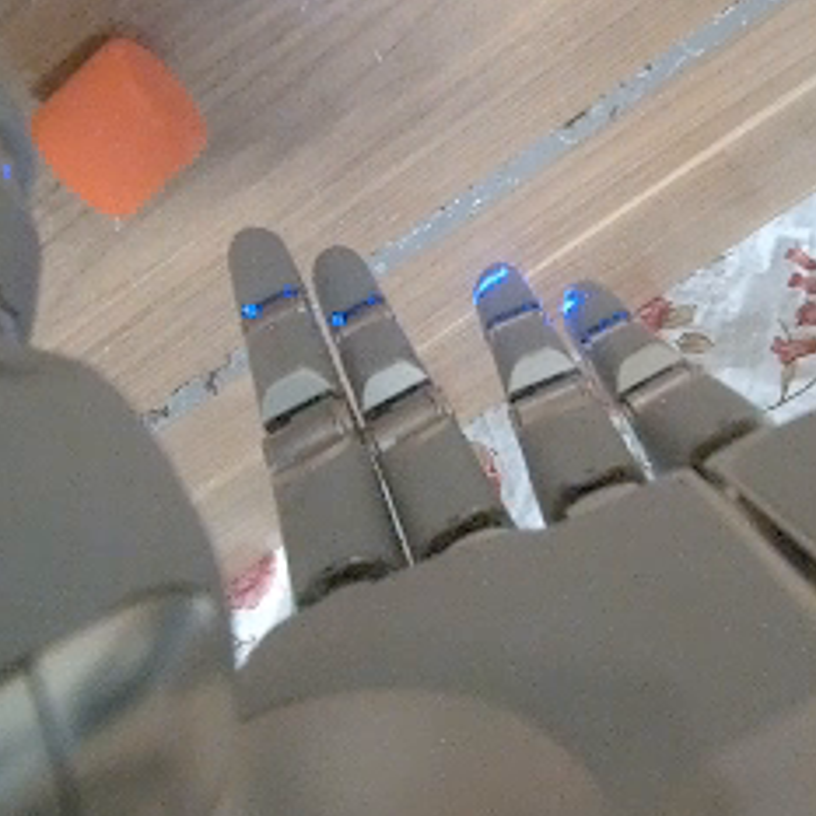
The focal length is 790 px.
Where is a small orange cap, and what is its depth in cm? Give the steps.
Pixel: (117, 127)
Endpoints: (64, 183), (171, 77)
Size in the image = √((171 - 64)² + (183 - 77)²) = 151 px
Actual size ≈ 3.0 cm
Distance = focal length · actual size / size in the image = 790 · 3.0 / 151 = 15.7 cm
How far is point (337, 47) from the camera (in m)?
0.203
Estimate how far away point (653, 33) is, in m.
0.273
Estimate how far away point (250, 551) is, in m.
0.527
